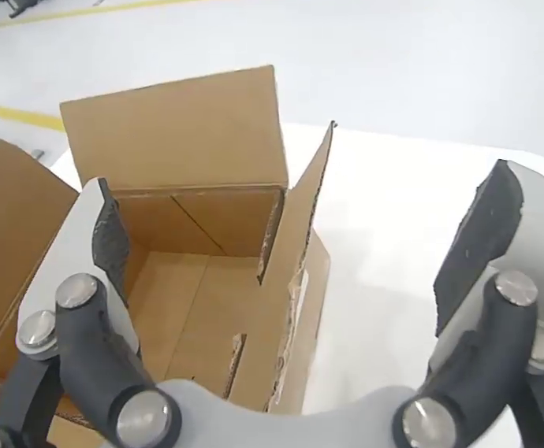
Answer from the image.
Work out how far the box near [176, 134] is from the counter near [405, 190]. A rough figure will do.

12 in

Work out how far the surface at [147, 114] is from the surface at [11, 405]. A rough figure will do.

16 in

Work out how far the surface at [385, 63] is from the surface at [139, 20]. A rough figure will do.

86 in

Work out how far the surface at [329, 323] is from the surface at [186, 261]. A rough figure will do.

10 in

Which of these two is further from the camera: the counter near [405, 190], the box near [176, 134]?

the counter

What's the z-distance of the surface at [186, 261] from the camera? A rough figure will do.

23 in

